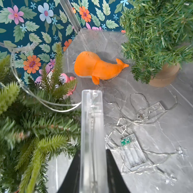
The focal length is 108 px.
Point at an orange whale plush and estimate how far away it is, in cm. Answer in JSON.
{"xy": [94, 67], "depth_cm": 43.6}
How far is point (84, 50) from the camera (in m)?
0.618
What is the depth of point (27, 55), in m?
0.602
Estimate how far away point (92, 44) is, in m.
0.615
